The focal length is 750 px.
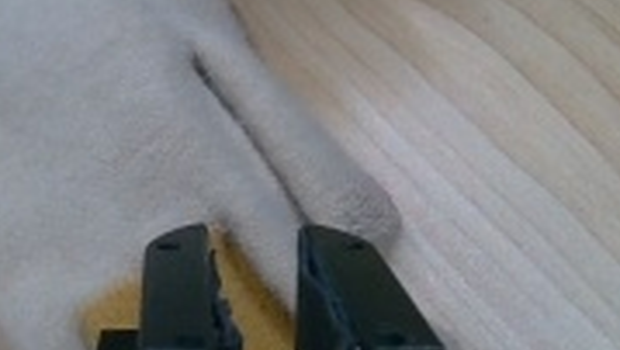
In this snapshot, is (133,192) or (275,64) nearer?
(133,192)

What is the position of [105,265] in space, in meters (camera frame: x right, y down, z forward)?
(-0.039, 0.017, 0.139)

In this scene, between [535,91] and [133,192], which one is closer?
[133,192]

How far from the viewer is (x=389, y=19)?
0.654 ft

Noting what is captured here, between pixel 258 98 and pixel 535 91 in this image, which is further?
pixel 535 91

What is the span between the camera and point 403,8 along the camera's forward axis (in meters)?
0.201

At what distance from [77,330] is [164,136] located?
42mm

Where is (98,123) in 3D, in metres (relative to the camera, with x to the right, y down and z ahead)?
(-0.044, -0.011, 0.152)

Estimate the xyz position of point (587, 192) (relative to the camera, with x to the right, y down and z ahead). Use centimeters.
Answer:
(6.1, 0.4, 18.1)

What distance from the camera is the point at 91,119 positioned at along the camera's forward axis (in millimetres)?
152

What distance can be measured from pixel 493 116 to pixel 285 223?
69 millimetres

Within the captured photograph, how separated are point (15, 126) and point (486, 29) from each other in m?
0.118

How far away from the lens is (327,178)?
0.150 m

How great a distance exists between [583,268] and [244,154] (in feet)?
0.258

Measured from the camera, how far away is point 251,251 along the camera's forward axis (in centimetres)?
13.9

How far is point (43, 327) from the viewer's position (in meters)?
0.136

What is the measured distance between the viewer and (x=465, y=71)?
7.63 inches

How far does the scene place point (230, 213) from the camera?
140mm

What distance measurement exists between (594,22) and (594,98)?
23mm

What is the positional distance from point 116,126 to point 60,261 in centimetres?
3.0

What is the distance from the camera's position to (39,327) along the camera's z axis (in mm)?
136
